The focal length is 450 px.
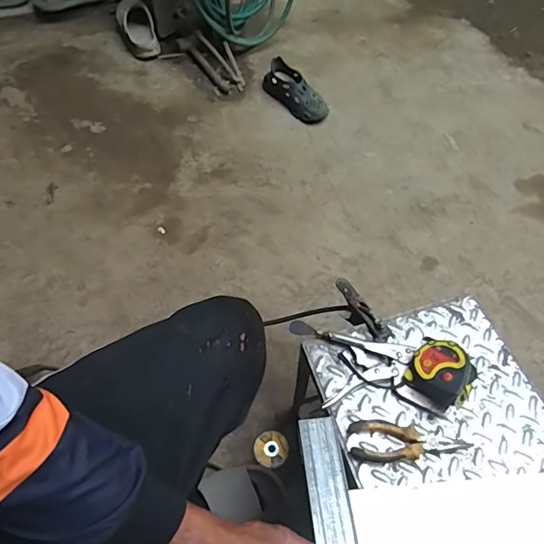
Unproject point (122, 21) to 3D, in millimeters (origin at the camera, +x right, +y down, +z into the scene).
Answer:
(-529, -888, 1582)

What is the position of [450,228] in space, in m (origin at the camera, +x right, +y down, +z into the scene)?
(0.486, -0.118, 1.217)

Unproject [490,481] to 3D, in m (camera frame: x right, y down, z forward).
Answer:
(0.280, 0.268, 0.570)

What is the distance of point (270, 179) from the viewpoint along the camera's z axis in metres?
1.32

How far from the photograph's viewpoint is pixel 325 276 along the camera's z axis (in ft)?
3.69

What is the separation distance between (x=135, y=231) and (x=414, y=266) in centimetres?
73.3

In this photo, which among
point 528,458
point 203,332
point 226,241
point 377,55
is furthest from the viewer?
point 377,55

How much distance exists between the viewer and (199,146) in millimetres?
1364

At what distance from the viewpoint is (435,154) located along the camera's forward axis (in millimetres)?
1377

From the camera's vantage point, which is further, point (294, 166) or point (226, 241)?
point (294, 166)

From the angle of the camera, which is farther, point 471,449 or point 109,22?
point 109,22

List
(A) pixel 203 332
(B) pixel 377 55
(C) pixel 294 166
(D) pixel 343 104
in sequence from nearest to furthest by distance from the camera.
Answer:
(A) pixel 203 332, (C) pixel 294 166, (D) pixel 343 104, (B) pixel 377 55

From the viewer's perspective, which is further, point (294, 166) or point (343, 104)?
point (343, 104)

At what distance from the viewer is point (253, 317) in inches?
20.15

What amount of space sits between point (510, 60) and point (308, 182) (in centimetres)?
108.8

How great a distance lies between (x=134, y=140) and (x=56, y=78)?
15.67 inches

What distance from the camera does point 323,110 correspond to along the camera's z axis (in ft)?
4.79

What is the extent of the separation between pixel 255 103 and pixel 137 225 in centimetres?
63.7

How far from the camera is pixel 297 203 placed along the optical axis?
1259 millimetres

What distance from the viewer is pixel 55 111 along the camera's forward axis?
1.41 m

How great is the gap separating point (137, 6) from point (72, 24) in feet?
0.83

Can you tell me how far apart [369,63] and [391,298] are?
1.07m

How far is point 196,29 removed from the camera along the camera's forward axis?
5.448 feet
